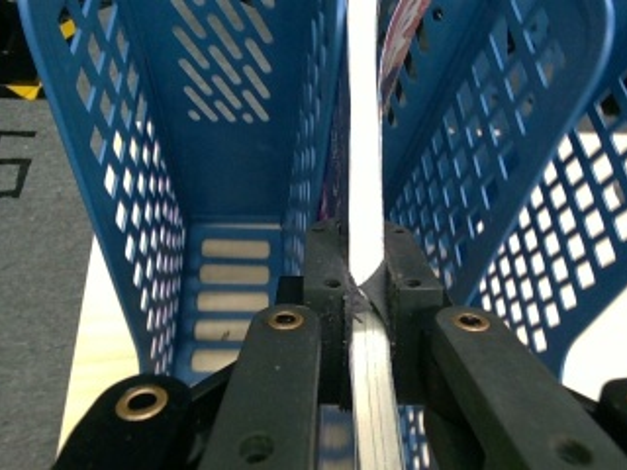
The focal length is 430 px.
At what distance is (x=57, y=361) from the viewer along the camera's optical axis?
0.887 metres

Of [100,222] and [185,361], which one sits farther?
[185,361]

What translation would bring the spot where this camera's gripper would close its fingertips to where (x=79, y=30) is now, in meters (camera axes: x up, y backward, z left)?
(0.075, -0.027, 0.088)

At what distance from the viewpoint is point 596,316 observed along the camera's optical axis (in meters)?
0.233

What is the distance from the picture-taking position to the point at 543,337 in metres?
0.287

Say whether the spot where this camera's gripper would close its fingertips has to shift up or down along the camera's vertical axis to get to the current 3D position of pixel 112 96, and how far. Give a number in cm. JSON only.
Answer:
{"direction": "up", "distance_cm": 6.3}

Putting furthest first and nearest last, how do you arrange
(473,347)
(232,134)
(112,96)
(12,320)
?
(12,320)
(232,134)
(112,96)
(473,347)

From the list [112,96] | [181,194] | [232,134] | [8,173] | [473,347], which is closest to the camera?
[473,347]

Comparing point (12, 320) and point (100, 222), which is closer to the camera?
point (100, 222)

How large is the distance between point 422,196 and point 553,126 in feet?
0.405

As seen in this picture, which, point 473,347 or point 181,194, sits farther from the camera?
point 181,194

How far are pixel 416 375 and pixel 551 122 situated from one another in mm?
119

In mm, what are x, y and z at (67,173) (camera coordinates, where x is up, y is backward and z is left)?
(158, -1090, 628)

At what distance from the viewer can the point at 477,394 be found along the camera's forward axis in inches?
2.34

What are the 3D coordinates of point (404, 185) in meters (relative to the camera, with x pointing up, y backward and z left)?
(0.035, -0.302, -0.065)

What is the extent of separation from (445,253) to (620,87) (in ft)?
0.411

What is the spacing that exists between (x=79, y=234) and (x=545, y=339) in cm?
103.5

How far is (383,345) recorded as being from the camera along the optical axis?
3.26 inches

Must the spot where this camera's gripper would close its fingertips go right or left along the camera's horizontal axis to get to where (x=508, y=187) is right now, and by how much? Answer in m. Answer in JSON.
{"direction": "right", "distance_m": 0.071}

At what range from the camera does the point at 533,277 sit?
11.30 inches

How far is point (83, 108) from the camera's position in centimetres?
14.4

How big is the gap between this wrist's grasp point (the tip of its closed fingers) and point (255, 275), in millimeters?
258

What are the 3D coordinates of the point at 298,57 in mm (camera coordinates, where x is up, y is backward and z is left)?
(94, -225, 8)

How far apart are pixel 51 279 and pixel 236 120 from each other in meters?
0.905

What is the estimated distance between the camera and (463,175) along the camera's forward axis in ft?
0.716

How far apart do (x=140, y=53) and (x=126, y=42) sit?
0.021 m

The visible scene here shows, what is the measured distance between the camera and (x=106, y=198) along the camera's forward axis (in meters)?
0.167
